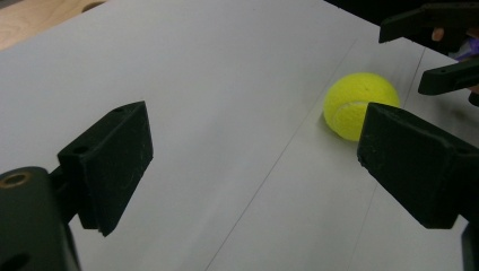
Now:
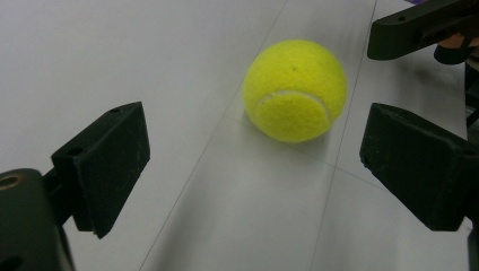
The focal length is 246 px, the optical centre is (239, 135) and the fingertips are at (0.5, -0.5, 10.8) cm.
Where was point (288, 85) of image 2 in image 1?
[361, 98]
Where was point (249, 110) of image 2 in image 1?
[328, 114]
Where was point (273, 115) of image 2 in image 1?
[349, 117]
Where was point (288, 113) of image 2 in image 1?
[359, 116]
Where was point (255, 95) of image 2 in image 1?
[337, 103]
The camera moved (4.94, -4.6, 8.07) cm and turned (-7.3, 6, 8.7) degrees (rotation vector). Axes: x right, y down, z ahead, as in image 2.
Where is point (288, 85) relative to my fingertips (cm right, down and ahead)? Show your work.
Match in image 1: (361, 98)
Lens distortion: small
With the camera's turn undone = (361, 98) rotated by (7.3, -6, -8.7) degrees = (325, 51)
Parallax in x = 325 − 288 = 37 px
Pixels from centre = 325 − 239 = 86 px
Depth = (focal length × move right − pixels from centre × move ahead) / parallax = (246 × 4.94 − 86 × 8.07) / 37 = (1215.24 − 694.02) / 37 = 521.22 / 37 = 14.1 cm
Right of the camera = (x − centre x) × depth / focal length = (288 − 239) × 14.1 / 246 = 2.8 cm
Down from the camera = (y − centre y) × depth / focal length = (85 − 135) × 14.1 / 246 = -2.9 cm
Offset = (right, down, depth) − fingertips = (2.8, -2.9, 14.1) − (0.5, -0.5, 10.8) = (2.3, -2.4, 3.3) cm
If I closed now, would that point be between the fingertips? no
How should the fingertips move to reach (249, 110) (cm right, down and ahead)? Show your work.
Match in image 1: (328, 114)
Lens distortion: small
With the camera's turn undone = (328, 114) rotated by (7.3, -6, -8.7) degrees = (295, 72)
Parallax in x = 295 − 249 = 46 px
Pixels from centre = 295 − 239 = 56 px
Depth = (focal length × move right − pixels from centre × move ahead) / parallax = (246 × 4.94 − 56 × 8.07) / 46 = (1215.24 − 451.92) / 46 = 763.32 / 46 = 16.6 cm
Right of the camera = (x − centre x) × depth / focal length = (249 − 239) × 16.6 / 246 = 0.7 cm
Down from the camera = (y − centre y) × depth / focal length = (110 − 135) × 16.6 / 246 = -1.7 cm
Offset = (right, down, depth) − fingertips = (0.7, -1.7, 16.6) − (0.5, -0.5, 10.8) = (0.2, -1.2, 5.8) cm
If I closed now, would that point be between the fingertips? no
